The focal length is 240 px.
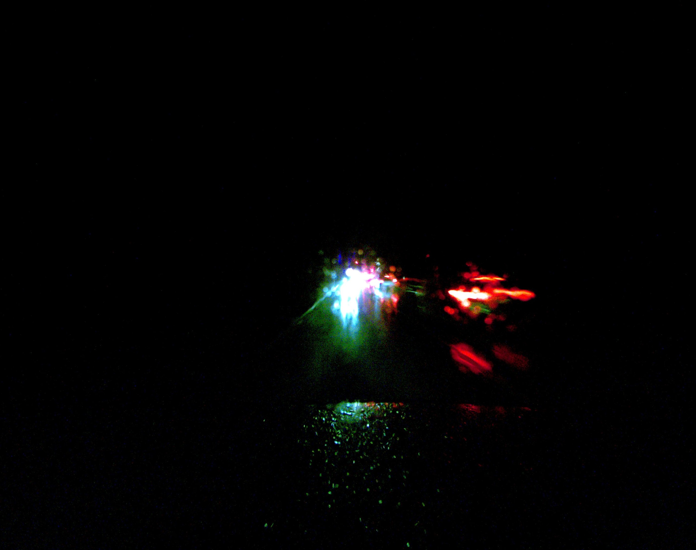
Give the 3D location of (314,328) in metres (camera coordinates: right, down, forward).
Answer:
(-1.09, 1.57, 7.58)

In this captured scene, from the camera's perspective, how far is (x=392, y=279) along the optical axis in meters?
22.6

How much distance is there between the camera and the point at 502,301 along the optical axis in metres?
5.67

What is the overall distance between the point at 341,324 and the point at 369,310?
9.99 feet

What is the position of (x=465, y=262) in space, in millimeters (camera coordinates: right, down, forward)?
(25760, -3361, 54115)

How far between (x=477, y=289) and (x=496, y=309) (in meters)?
0.64

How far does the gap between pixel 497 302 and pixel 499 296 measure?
220 millimetres

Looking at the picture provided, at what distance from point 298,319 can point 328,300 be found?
7.09 metres

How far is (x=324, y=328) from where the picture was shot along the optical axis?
786 centimetres

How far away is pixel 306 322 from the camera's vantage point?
29.0 ft

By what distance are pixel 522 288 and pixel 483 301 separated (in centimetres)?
87

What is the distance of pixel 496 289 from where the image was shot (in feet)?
19.7

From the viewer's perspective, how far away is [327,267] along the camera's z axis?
2198 inches

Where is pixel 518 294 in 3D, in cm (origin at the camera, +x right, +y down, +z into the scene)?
(400, 40, 579)

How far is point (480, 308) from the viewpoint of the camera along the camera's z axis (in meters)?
5.86

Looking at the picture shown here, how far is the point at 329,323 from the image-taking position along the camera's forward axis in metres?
8.40

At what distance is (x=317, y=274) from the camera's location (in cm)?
3814
